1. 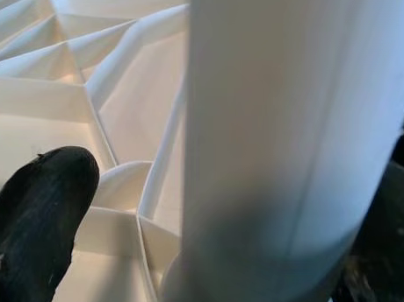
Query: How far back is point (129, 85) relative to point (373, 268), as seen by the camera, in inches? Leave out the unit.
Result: 8.6
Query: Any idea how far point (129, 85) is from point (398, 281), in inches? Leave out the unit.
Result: 9.9
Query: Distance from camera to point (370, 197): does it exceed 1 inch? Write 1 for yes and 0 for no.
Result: 1
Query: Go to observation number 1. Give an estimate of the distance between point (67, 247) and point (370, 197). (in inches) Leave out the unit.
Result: 2.4
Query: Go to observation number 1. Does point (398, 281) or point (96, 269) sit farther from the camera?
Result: point (96, 269)
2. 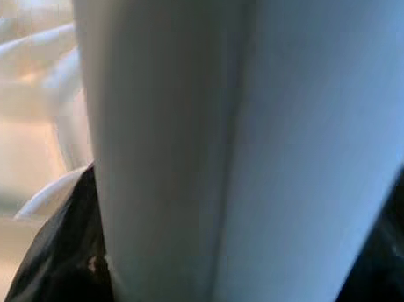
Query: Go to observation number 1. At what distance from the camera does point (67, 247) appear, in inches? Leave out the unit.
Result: 2.9
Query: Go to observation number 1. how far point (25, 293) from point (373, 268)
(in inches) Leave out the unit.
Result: 2.4
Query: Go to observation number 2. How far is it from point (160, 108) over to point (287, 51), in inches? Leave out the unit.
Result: 0.7
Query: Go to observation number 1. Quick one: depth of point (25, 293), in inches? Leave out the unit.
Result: 2.4
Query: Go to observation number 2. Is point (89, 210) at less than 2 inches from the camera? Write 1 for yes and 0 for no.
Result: 0
